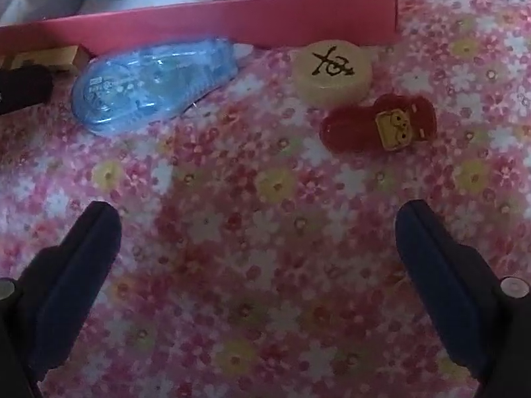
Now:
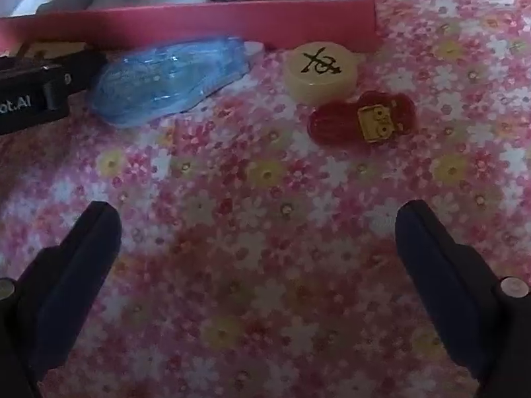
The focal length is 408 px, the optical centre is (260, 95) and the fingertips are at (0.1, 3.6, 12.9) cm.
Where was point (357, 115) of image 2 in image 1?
[374, 120]
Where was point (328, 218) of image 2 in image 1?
[345, 233]
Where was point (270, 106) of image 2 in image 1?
[278, 111]
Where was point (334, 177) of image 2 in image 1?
[350, 187]
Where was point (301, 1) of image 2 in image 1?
out of view
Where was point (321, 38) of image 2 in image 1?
[332, 35]
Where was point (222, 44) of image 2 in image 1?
[210, 46]
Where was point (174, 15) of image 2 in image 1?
[170, 16]
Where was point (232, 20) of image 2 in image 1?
[226, 19]
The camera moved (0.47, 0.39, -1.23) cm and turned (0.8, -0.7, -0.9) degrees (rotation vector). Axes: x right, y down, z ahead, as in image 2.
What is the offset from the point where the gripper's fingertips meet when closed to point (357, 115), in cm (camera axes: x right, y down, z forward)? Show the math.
In image 1: (374, 120)
Lens distortion: small
With the camera's turn undone = (374, 120) rotated by (-0.8, 0.7, 0.9) degrees = (379, 128)
Shift in x = 379 - 357 = 22 px
Pixels from centre = 379 - 260 = 119 px
Depth = (focal length * move right - pixels from centre * move ahead) / shift = (408 * 0.47 - 119 * (-1.23)) / 22 = (191.76 - (-146.37)) / 22 = 338.13 / 22 = 15.4 cm
Right of the camera = (x - centre x) * depth / focal length = (357 - 260) * 15.4 / 408 = 3.7 cm
Down from the camera = (y - centre y) * depth / focal length = (115 - 95) * 15.4 / 408 = 0.8 cm
Offset = (right, down, depth) - fingertips = (3.7, 0.8, 15.4) - (0.1, 3.6, 12.9) = (3.6, -2.8, 2.5) cm
Between the fingers? no
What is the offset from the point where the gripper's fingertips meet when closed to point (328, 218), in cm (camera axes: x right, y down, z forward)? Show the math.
In image 1: (345, 233)
Lens distortion: too large to triangulate
Estimated depth ~ 13.5 cm
Right of the camera ~ 2.4 cm
Down from the camera ~ 4.3 cm
Offset = (right, down, depth) - fingertips = (2.4, 4.3, 13.5) - (0.1, 3.6, 12.9) = (2.3, 0.7, 0.6) cm
Between the fingers? maybe
